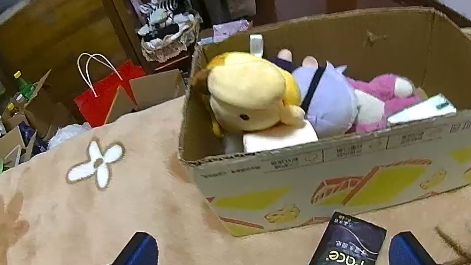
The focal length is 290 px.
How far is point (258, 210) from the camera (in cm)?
20.9
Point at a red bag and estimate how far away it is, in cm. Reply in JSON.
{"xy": [94, 104], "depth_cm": 70.2}
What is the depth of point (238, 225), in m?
0.225
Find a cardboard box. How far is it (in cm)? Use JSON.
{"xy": [357, 174], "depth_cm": 18.7}
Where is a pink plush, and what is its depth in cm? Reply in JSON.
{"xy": [388, 93], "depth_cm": 24.1}
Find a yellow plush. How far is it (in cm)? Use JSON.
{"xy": [253, 95], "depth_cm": 16.8}
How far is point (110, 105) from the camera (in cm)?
72.7
